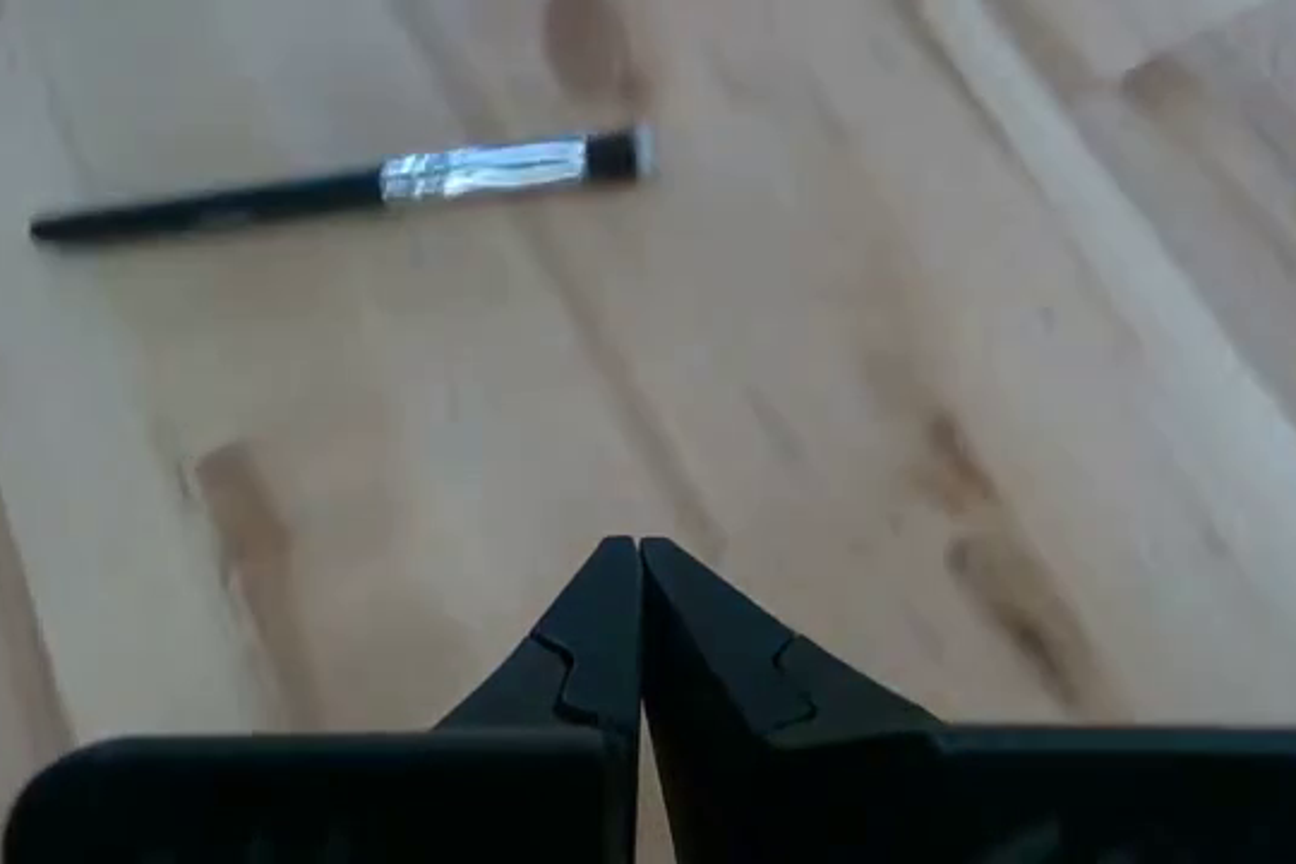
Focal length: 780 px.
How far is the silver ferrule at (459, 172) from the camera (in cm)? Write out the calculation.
Physical span ≈ 4.1 cm
Edges: (380, 182), (585, 158)
Span in pixels = sqrt((585 - 380)^2 + (182 - 158)^2) = 206 px
Depth = focal length * physical span / span in pixels = 780 * 4.1 / 206 = 15.5 cm
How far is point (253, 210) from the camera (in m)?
0.16
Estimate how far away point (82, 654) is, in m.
0.16
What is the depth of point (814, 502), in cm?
13.4
